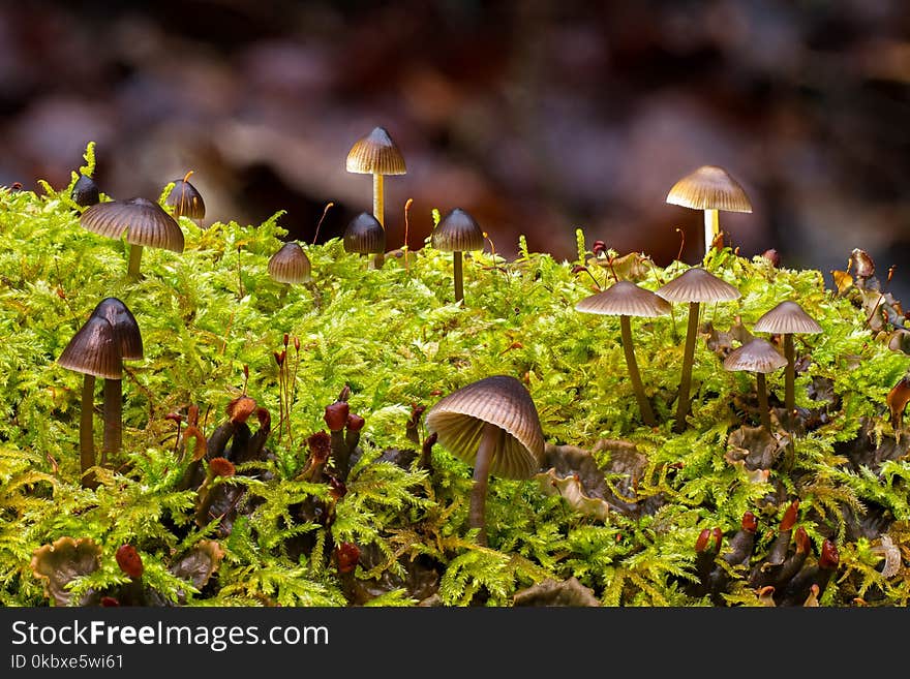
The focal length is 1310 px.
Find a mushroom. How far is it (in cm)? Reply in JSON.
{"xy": [489, 435], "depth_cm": 17.7}
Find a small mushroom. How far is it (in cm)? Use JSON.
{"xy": [92, 364], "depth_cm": 17.2}
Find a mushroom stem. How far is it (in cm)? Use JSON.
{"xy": [687, 368], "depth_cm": 21.2}
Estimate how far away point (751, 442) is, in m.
0.207
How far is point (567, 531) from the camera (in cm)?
19.1
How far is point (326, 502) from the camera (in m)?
0.179
